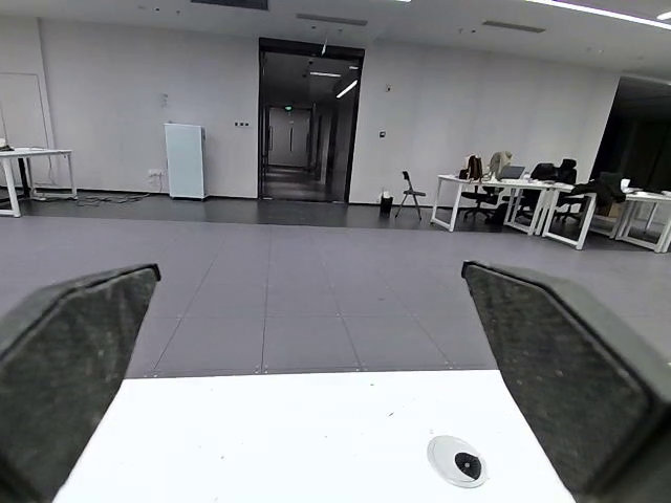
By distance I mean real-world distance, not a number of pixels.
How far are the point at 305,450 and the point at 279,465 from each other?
0.104 feet

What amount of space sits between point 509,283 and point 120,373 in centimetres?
10.1

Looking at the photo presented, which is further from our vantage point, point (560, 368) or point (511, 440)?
point (511, 440)

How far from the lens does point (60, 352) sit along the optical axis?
60 millimetres

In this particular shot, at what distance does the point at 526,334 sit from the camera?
0.072 meters

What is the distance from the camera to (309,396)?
1.390 ft

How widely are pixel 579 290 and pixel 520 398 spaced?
29mm

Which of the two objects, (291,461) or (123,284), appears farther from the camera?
(291,461)

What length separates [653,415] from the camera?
44mm

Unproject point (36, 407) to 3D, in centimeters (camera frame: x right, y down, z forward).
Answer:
(-5.1, 2.5, 5.4)

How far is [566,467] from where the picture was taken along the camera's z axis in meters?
0.061

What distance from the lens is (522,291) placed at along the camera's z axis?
73 millimetres

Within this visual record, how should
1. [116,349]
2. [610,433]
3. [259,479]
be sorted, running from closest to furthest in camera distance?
[610,433] < [116,349] < [259,479]

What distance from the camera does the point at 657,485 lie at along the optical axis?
1.78 inches

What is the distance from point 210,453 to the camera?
332 millimetres

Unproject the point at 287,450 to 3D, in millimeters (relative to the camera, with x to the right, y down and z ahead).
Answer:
(-47, 201, 343)

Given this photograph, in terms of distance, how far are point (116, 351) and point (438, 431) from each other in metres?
0.397

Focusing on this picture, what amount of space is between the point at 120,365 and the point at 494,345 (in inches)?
3.86

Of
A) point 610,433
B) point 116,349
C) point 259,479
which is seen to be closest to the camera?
point 610,433

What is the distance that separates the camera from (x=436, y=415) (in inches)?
15.98

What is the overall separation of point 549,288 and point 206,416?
0.408m

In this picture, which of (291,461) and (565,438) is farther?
(291,461)

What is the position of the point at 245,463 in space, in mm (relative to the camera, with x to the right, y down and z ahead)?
(-88, 205, 325)
